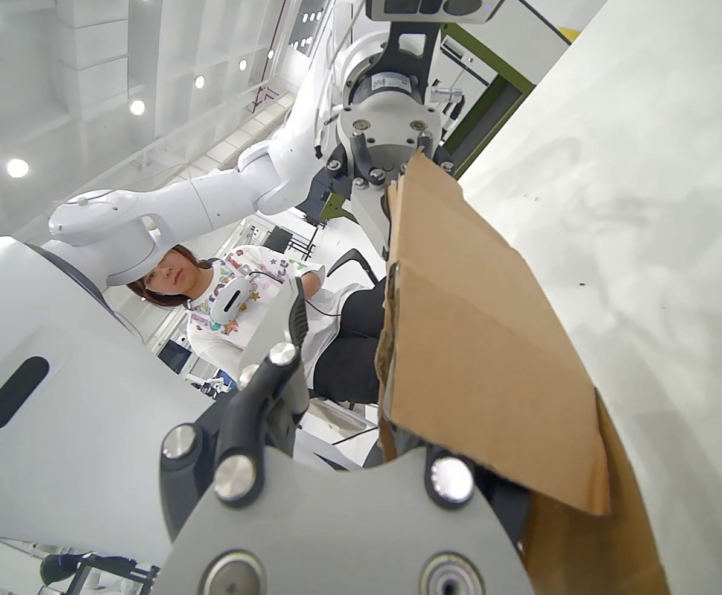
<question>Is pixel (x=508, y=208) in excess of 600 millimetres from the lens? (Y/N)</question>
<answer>N</answer>
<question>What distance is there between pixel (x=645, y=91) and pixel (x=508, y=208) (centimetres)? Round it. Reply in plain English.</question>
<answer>The segment joining pixel (x=645, y=91) and pixel (x=508, y=208) has a length of 17 centimetres.</answer>
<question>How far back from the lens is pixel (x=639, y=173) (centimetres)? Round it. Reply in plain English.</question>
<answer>Pixel (x=639, y=173) lies at roughly 21 centimetres from the camera.</answer>
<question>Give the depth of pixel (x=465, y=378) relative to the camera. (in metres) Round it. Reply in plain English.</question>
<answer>Pixel (x=465, y=378) is at a depth of 0.08 metres.</answer>
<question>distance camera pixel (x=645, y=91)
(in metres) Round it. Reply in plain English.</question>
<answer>The distance from the camera to pixel (x=645, y=91) is 0.22 metres.</answer>
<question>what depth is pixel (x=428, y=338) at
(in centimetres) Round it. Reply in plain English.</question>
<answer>In camera coordinates, pixel (x=428, y=338) has a depth of 8 centimetres.</answer>
